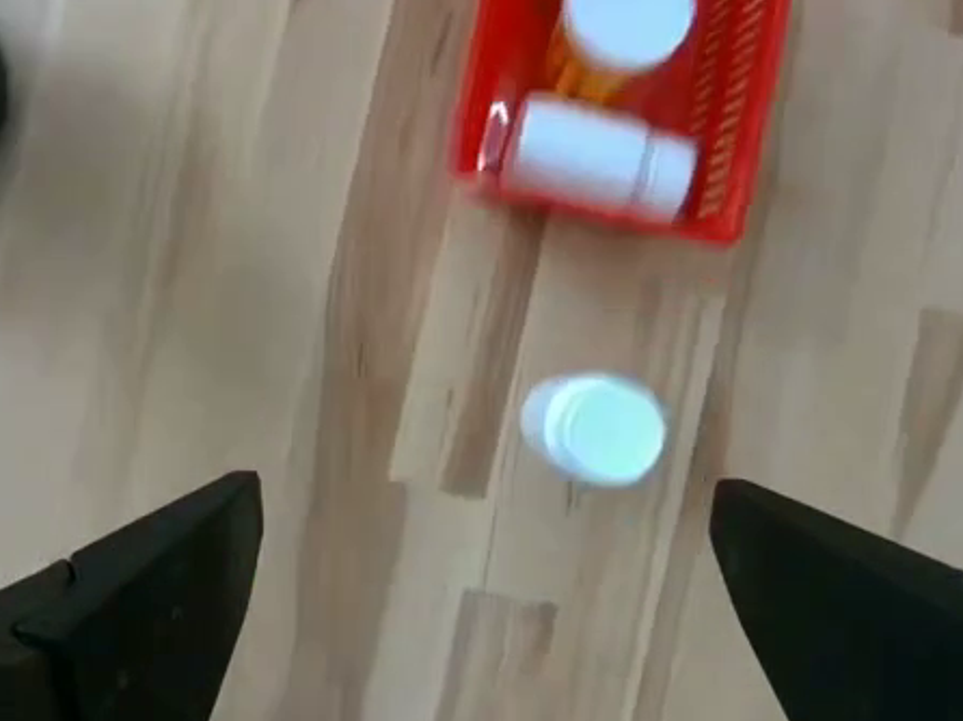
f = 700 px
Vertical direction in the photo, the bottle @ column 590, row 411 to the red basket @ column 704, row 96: up.
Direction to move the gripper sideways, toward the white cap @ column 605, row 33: right.
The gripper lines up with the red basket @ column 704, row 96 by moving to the right.
